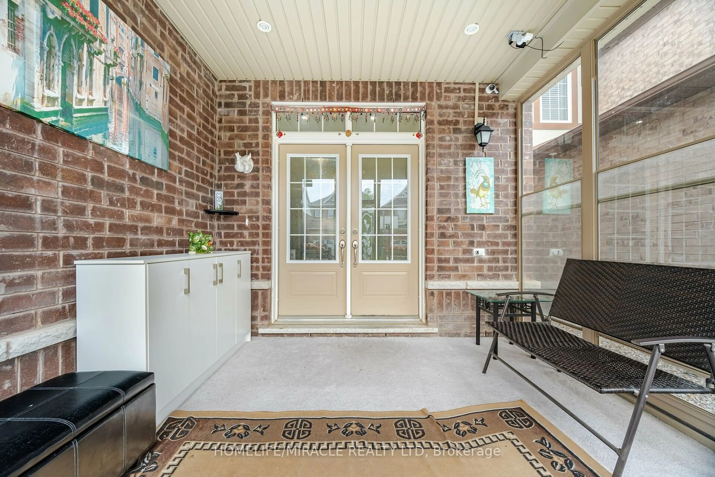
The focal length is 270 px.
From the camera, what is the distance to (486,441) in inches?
60.9

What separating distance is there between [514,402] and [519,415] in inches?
5.6

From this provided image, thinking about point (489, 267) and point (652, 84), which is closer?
point (652, 84)

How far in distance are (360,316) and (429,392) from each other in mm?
1538

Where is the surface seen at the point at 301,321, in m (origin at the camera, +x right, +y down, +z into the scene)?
(-0.69, 1.03, 3.34)

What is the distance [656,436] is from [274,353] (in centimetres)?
286

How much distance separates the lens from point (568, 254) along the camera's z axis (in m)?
2.63

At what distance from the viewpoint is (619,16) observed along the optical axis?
2057mm

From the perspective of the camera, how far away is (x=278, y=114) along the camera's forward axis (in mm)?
3451

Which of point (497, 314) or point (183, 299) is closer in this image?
point (183, 299)

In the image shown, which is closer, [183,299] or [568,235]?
[183,299]

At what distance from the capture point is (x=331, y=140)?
3465mm

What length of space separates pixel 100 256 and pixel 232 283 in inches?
42.0

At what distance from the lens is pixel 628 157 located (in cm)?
202

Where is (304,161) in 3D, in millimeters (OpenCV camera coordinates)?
(-689, -991, 3506)

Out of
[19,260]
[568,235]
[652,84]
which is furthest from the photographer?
[568,235]

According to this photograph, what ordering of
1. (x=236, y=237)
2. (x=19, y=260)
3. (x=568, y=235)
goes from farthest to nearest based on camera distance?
(x=236, y=237) → (x=568, y=235) → (x=19, y=260)

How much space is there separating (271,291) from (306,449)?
6.84 feet

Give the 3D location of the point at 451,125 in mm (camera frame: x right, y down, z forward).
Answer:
(1169, -1409, 3383)

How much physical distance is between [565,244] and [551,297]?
0.56 metres

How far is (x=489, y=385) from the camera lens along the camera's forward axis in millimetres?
2150

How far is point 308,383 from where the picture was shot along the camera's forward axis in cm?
218

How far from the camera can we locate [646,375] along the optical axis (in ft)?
4.10
